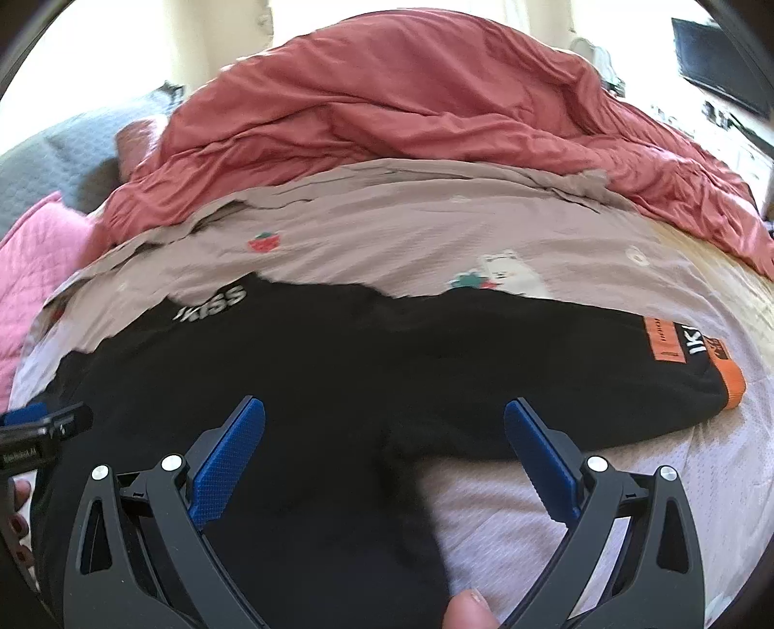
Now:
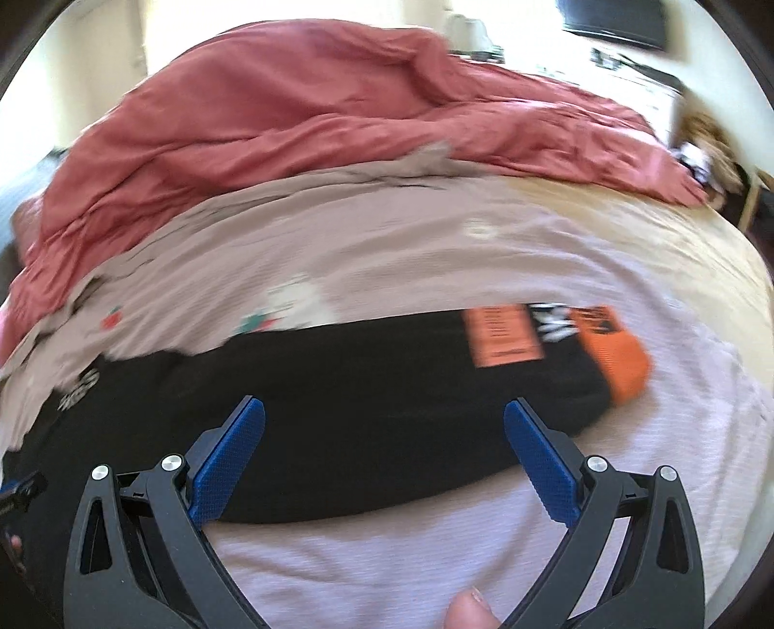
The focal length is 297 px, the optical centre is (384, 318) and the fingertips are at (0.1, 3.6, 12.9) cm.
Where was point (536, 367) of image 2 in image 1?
[684, 368]
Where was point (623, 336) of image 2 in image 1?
[732, 363]
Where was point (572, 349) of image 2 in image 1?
[705, 362]
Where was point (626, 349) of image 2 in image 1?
[733, 373]
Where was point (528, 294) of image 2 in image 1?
[674, 317]
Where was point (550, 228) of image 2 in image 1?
[688, 271]
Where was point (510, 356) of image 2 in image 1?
[670, 356]
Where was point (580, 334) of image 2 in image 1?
[709, 354]
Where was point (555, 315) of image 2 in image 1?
[695, 336]
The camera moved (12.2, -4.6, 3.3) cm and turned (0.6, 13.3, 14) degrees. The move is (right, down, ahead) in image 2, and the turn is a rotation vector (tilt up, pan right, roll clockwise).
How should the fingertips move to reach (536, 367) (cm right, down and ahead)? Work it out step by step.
In image 1: (684, 368)
Lens distortion: too large to triangulate
Depth by eye ≈ 17.2 cm
Right of the camera ≈ 9.8 cm
Down from the camera ≈ 3.2 cm
From the fingertips = (right, down, depth) - fingertips = (9.8, 3.2, 17.2) - (0.1, 3.6, 12.9) = (9.7, -0.4, 4.3) cm
Between the fingers? no
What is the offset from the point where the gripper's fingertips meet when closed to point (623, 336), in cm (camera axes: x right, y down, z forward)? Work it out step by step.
In image 1: (732, 363)
Lens distortion: too large to triangulate
Depth by eye ≈ 16.6 cm
Right of the camera ≈ 17.6 cm
Down from the camera ≈ 1.3 cm
From the fingertips = (right, down, depth) - fingertips = (17.6, 1.3, 16.6) - (0.1, 3.6, 12.9) = (17.5, -2.3, 3.7) cm
Between the fingers? no
